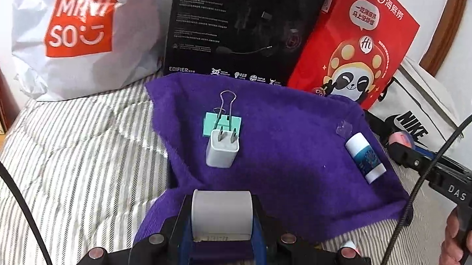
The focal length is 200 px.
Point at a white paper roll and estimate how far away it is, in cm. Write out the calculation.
Pixel: (221, 215)
Opposite edges: (191, 215), (252, 215)
Size in pixels = 252 - 191 = 61 px
Physical size ≈ 3.0 cm
Depth = focal length × physical size / size in pixels = 200 × 3.0 / 61 = 9.8 cm
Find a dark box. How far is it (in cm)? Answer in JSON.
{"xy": [247, 3], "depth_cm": 21.3}
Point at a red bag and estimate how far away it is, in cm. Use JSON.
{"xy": [364, 33], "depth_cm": 22.9}
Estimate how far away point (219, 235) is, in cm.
9.7
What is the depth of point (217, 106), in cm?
25.9
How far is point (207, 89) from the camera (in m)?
0.25
